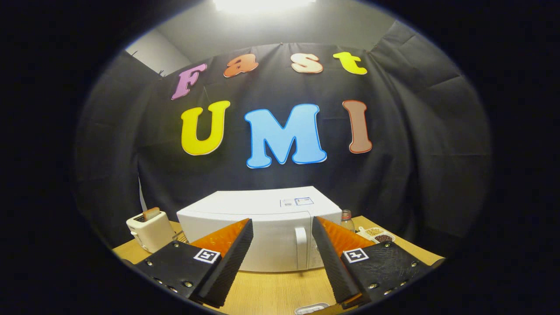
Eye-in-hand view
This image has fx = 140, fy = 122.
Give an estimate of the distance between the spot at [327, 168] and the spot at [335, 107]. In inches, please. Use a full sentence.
The estimated distance from the spot at [335, 107] to the spot at [327, 168] is 13.0 in.
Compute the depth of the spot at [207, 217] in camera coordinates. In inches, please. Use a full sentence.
Relative to the camera, the spot at [207, 217] sits at a depth of 10.6 in.
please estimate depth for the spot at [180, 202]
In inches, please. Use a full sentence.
The distance between the lens and the spot at [180, 202] is 24.3 in.
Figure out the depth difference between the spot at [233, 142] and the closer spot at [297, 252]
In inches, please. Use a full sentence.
The spot at [233, 142] is farther from the camera than the spot at [297, 252] by 13.9 in.
